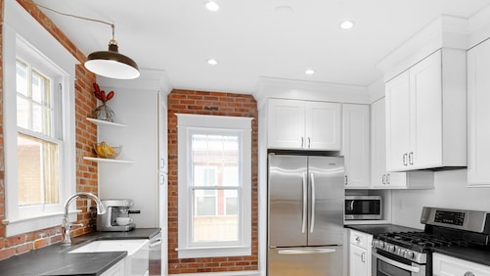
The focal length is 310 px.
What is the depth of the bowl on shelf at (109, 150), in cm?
323.8
